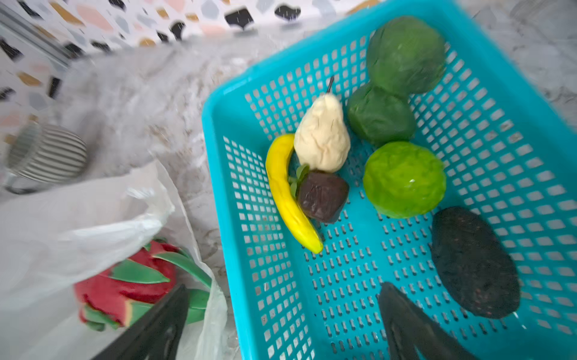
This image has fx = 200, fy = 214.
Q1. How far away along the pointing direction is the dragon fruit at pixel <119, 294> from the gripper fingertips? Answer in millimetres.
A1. Roughly 80 millimetres ahead of the tips.

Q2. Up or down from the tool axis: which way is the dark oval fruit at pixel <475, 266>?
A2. In gripper coordinates, pointing straight at the dark oval fruit at pixel <475, 266> requires the gripper to move down.

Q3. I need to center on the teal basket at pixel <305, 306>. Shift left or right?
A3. My answer: right.

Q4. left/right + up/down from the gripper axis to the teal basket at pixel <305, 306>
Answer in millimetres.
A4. In the gripper's own frame, pointing the fingers straight at the teal basket at pixel <305, 306> calls for a shift of 26 millimetres right and 139 millimetres down.

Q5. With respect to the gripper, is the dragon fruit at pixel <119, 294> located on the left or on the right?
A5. Left, as far as I can tell.

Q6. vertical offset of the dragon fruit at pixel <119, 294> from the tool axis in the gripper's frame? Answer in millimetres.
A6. The up/down offset of the dragon fruit at pixel <119, 294> from the tool axis, in the gripper's frame, is 113 millimetres down.

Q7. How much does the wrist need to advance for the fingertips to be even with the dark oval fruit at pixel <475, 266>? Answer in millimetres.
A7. Still 54 millimetres.

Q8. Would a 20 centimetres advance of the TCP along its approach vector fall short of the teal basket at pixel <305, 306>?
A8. No

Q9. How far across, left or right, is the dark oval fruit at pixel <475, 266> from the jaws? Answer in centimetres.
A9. For the dark oval fruit at pixel <475, 266>: 16.0 centimetres right.

